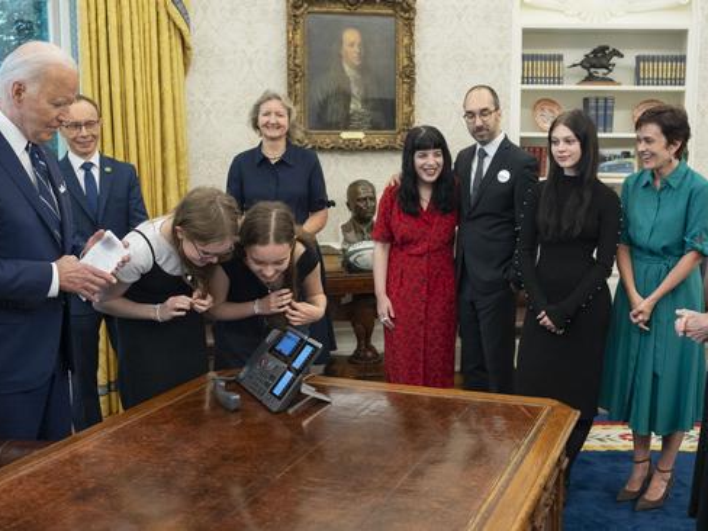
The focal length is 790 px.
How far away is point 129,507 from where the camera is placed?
1474mm

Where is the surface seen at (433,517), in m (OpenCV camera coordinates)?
(0.14, 0.45, 1.42)

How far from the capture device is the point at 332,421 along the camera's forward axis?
196 cm

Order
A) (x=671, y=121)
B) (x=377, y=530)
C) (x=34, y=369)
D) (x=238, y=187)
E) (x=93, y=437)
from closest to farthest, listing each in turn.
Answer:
(x=377, y=530), (x=93, y=437), (x=34, y=369), (x=671, y=121), (x=238, y=187)

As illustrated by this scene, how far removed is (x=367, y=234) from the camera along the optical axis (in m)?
4.64

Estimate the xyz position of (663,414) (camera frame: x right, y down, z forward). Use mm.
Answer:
(1171, 562, 2971)

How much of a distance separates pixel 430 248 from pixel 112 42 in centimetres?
222

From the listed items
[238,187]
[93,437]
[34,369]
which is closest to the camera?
[93,437]

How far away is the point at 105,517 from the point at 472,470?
2.36 ft

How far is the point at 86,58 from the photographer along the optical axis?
4226mm

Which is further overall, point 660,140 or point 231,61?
point 231,61

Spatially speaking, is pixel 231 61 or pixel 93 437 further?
pixel 231 61

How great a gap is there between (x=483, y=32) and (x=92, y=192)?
2.87 metres

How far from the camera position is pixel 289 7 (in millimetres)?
4824

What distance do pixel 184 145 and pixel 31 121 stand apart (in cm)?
259

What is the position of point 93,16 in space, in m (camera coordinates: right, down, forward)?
(-1.38, -1.32, 4.23)

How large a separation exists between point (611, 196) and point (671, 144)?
0.29 m

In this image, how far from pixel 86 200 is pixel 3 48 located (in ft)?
4.45

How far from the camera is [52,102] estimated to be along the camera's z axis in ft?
6.96

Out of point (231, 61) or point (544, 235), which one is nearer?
point (544, 235)

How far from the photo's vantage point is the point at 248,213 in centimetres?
242

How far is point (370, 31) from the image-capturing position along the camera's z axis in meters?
4.93

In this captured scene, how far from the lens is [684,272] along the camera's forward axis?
287 cm
